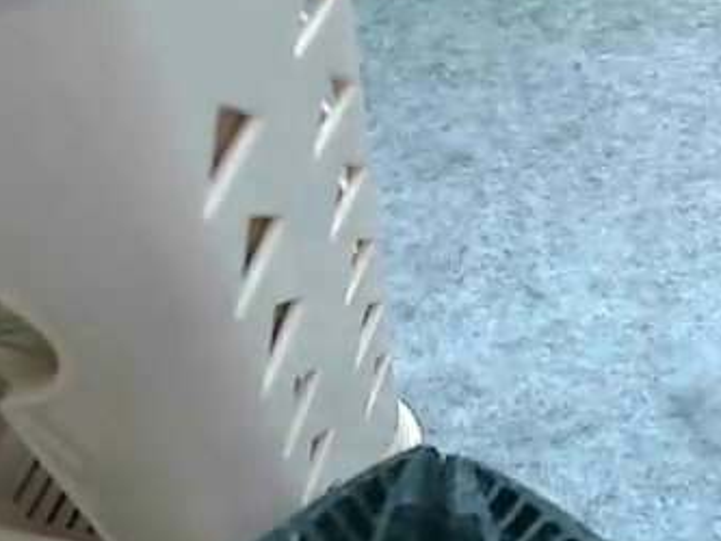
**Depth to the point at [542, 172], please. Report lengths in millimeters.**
Estimated at 272 mm.

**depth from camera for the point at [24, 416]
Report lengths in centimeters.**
I'd say 11.9 cm.

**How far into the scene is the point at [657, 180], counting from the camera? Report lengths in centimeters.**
26.6 cm or so.

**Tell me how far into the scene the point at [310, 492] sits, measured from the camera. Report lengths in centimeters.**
15.6 cm, roughly.

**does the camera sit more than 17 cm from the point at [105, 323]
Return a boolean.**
False

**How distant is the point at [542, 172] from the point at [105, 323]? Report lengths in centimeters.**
Around 18.9 cm.

